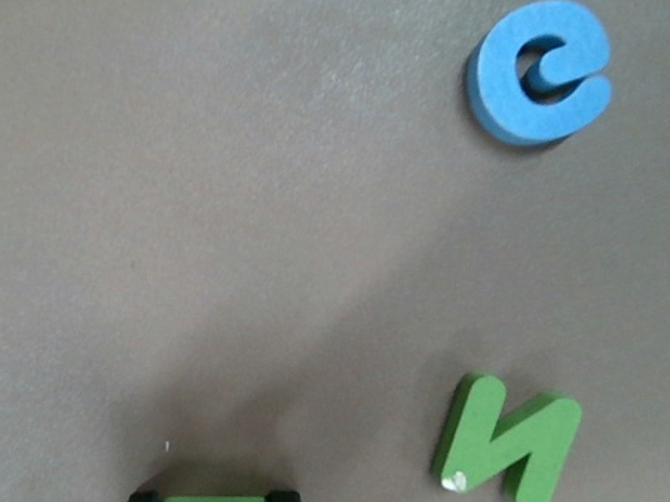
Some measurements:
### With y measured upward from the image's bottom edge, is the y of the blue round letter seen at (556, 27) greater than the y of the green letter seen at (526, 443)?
yes

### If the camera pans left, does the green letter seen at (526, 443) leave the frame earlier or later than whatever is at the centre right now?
earlier

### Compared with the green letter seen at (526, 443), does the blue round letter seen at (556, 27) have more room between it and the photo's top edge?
no

